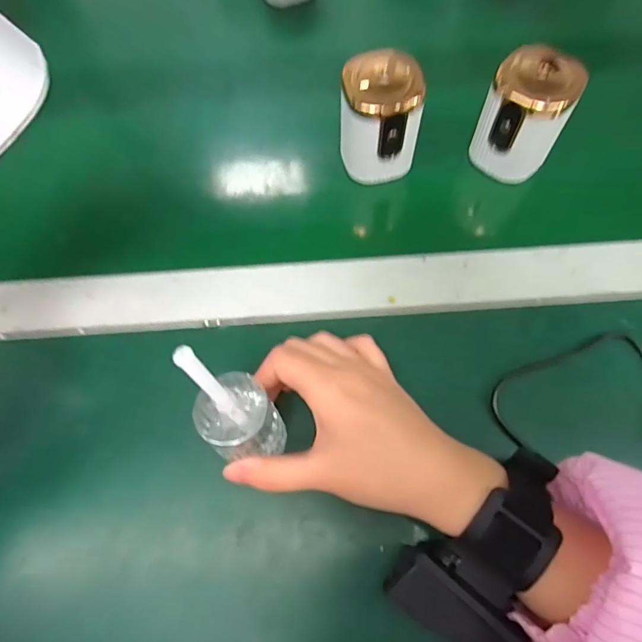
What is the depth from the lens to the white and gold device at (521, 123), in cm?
32.9
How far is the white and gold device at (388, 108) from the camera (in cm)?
33.0
